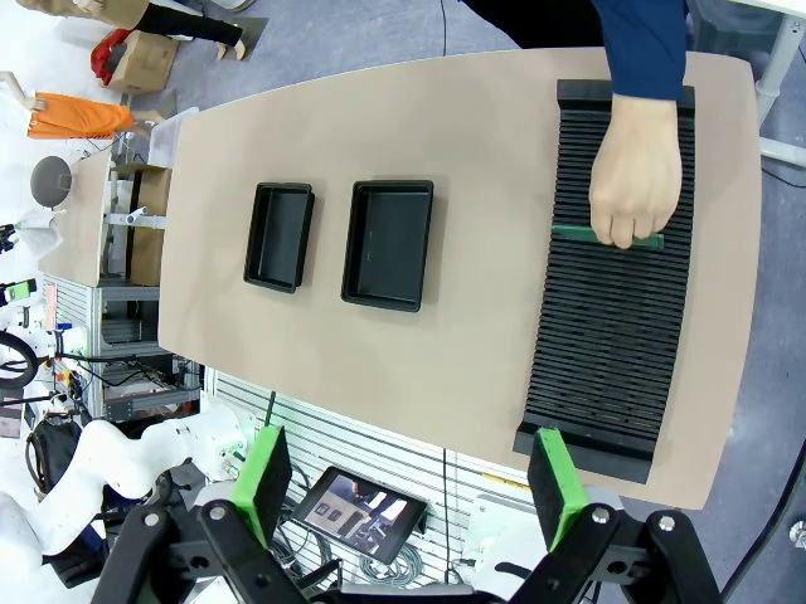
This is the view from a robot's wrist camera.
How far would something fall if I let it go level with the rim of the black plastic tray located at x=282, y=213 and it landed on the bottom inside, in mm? 27
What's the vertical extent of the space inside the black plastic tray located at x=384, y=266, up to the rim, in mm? 30
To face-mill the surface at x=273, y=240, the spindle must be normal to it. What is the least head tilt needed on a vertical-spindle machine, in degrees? 2
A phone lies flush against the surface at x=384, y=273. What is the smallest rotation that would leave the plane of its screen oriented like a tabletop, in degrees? 0
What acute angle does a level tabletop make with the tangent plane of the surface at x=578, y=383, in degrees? 1
